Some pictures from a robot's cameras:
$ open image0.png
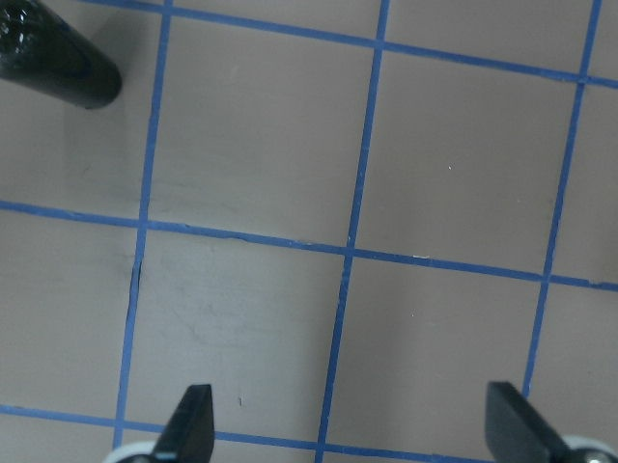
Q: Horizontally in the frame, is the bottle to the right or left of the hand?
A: left
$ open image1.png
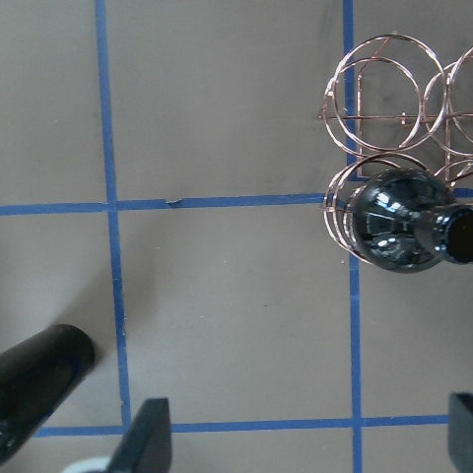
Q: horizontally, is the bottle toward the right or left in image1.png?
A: right
